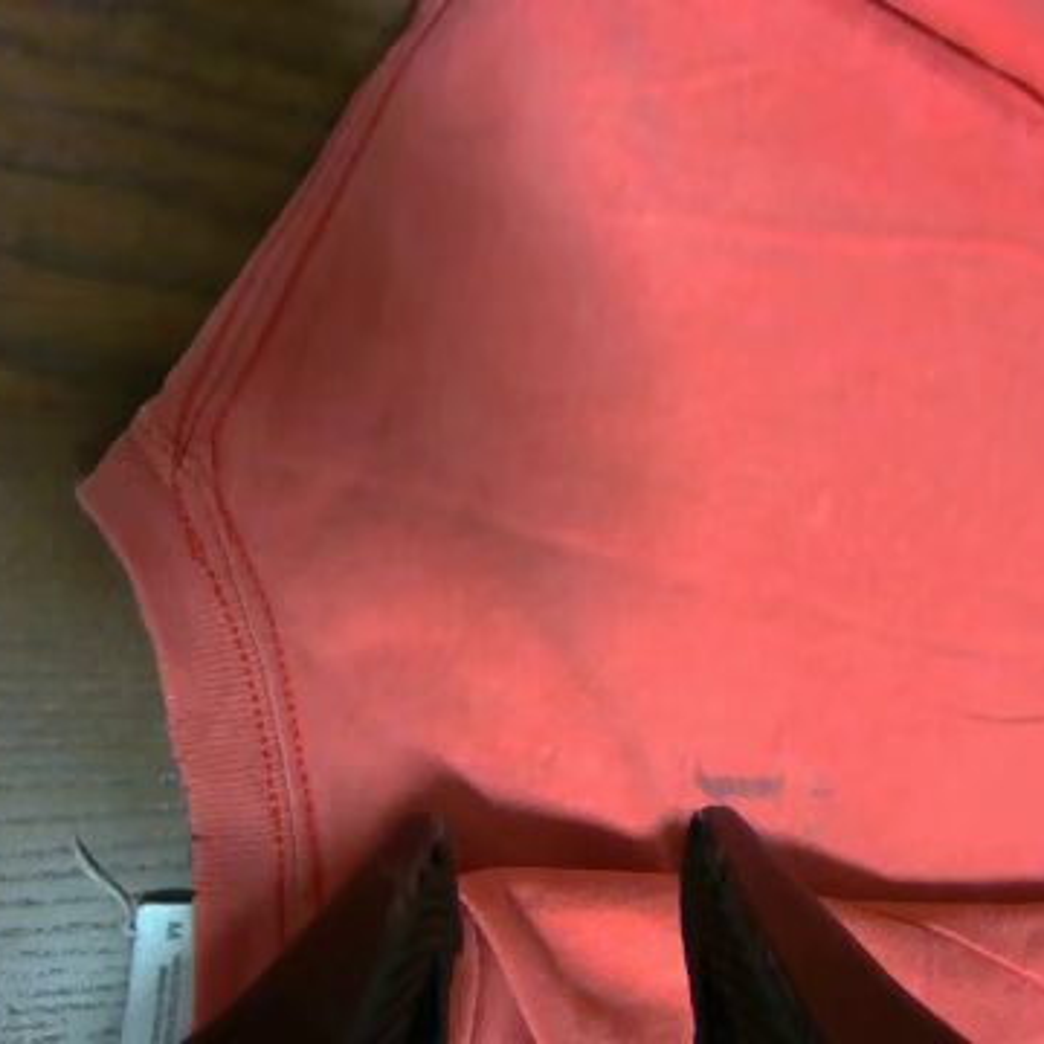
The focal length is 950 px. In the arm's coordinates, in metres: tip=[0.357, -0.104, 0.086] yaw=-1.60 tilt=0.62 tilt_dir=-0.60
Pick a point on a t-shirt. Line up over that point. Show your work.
T-shirt: pixel (810, 433)
Where the gripper would land: (386, 719)
Gap right in the picture: about 0.097 m
Gap up in the picture: about 0.062 m
Picture right, in the arm's axes = (cos(yaw), sin(yaw)) = (cos(-1.60), sin(-1.60)) = (-0.029, -1.000)
Picture up, in the arm's axes = (-sin(yaw), cos(yaw)) = (1.000, -0.029)
Move = gap right * picture right + gap up * picture up = 0.097 * (-0.029, -1.000) + 0.062 * (1.000, -0.029) = (0.059, -0.099) m
Goal = tip + move = (0.357, -0.104) + (0.059, -0.099) = (0.416, -0.203) m
Length of the move = sqrt(0.059^2 + (-0.099)^2) = 0.115 m
Lined up before moving (within 0.02 m)? 0.115 >= 0.02, so no
